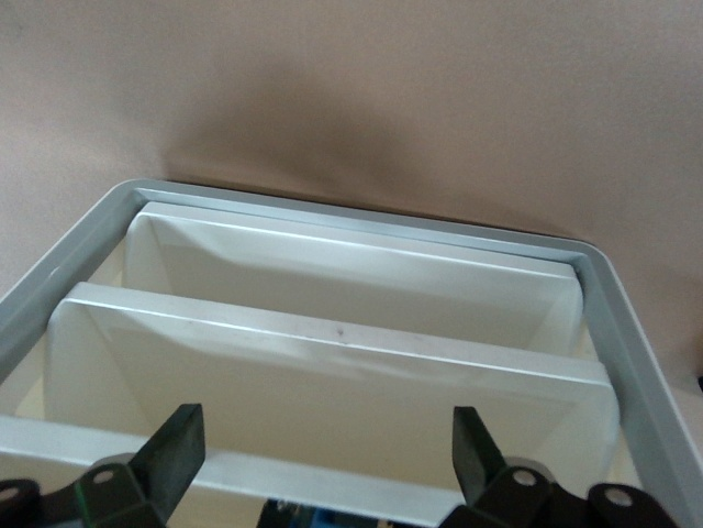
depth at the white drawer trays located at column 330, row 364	0.20 meters
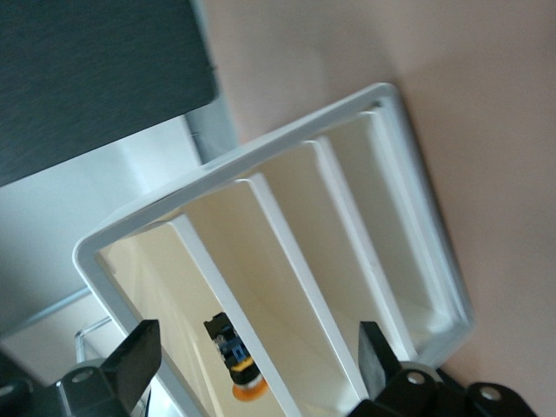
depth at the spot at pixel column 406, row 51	0.28 meters
